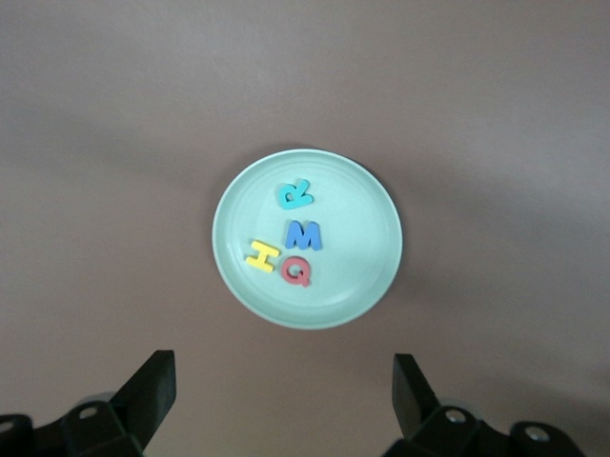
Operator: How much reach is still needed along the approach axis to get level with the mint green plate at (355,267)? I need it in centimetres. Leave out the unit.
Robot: 25.2
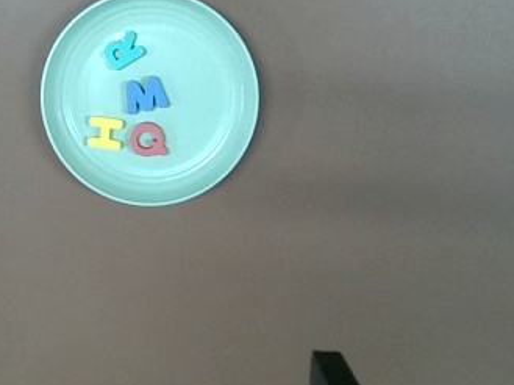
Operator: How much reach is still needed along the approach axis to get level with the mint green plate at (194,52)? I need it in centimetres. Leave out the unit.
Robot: 41.5
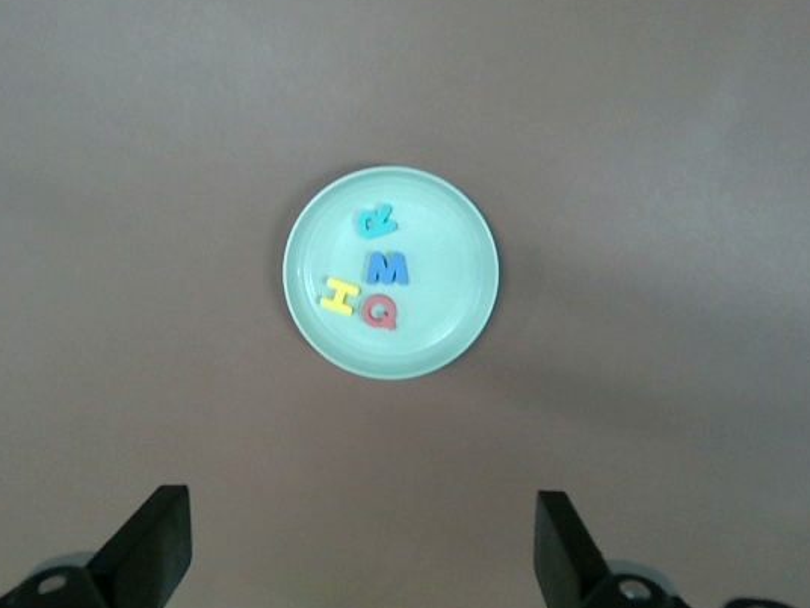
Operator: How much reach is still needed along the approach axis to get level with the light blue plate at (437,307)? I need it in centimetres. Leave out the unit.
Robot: 41.1
